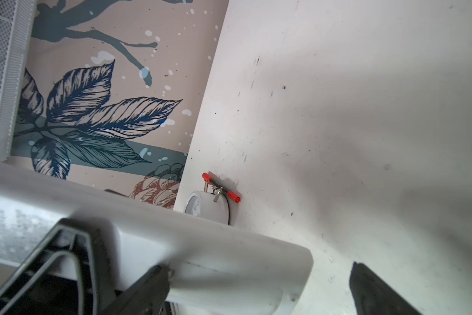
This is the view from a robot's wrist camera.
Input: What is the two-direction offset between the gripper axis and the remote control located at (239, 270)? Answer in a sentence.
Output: Jog 0.9 centimetres left and 0.6 centimetres up.
